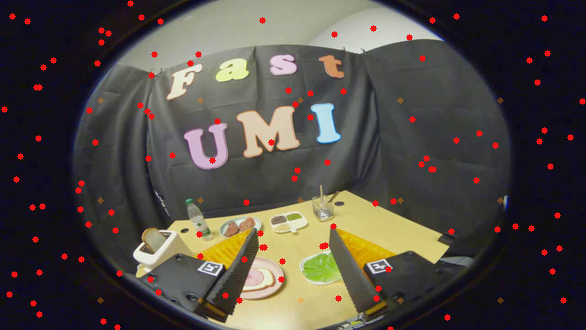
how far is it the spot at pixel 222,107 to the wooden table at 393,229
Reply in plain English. That's roughly 114.7 cm.
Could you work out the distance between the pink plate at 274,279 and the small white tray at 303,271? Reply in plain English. About 9.2 cm.
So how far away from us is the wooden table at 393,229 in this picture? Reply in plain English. Its depth is about 44.8 cm.
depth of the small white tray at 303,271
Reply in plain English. Maybe 34.4 cm.
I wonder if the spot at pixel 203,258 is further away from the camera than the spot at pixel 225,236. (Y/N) N
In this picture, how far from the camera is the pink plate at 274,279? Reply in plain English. I'd estimate 30.4 cm.
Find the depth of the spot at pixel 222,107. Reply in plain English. It's 77.4 cm away.
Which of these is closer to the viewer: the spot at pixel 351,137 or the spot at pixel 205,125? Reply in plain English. The spot at pixel 205,125 sits closer.
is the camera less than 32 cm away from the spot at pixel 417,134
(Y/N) N
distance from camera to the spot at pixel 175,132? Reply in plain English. It's roughly 71.9 cm from the lens.
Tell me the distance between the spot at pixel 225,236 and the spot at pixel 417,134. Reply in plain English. 122.3 cm
